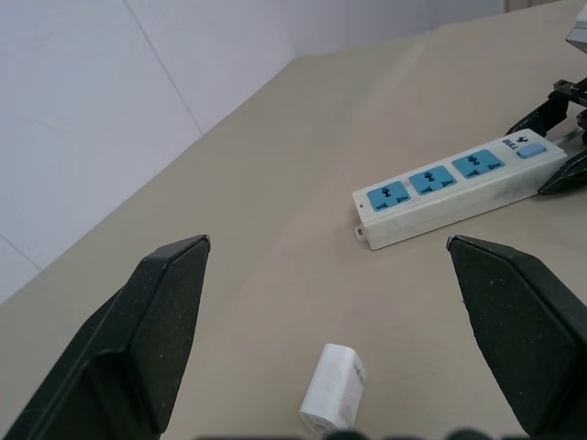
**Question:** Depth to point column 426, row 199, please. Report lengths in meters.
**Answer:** Approximately 0.309 m.

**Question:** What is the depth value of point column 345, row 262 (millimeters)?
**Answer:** Approximately 331 mm.

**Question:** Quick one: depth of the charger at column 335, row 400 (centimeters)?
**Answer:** Approximately 20.4 cm.

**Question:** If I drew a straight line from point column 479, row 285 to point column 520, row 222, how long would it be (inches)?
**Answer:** Approximately 9.6 in.

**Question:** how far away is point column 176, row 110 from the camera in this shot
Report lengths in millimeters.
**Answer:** Approximately 717 mm.

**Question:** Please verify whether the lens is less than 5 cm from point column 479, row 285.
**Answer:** No.

